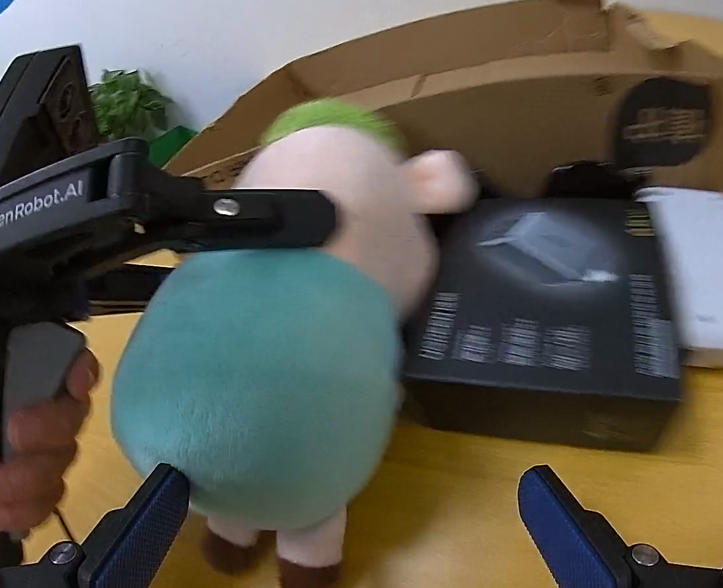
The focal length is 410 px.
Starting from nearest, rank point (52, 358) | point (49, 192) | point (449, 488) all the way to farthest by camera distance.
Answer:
point (49, 192)
point (52, 358)
point (449, 488)

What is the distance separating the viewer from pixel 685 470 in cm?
10.7

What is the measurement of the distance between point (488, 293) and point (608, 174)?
112 mm

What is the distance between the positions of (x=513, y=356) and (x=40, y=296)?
16.0 cm

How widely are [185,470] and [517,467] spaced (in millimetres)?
122

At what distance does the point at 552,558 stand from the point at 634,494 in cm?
6.6

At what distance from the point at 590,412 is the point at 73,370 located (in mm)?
174

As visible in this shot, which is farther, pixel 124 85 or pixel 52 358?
pixel 124 85

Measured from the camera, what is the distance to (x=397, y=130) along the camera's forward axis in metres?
0.214

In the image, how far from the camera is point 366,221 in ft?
0.460

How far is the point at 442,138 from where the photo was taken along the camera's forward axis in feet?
0.689

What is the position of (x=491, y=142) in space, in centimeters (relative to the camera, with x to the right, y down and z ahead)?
(7.0, -8.4, 20.2)

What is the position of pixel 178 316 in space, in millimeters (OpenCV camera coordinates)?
(-57, 6, 116)

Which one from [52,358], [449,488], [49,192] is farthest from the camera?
[449,488]

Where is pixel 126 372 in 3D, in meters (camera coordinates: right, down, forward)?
(-0.076, 0.023, 0.114)

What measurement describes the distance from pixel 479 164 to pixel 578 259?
9.4 centimetres

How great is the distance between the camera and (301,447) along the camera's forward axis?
11.0 cm

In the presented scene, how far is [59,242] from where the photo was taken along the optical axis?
84 mm

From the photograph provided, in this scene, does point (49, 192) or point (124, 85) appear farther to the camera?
point (124, 85)

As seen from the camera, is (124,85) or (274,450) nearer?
(274,450)

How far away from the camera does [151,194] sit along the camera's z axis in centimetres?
9.1

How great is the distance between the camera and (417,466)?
0.515ft

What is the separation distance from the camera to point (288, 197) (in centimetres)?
12.2
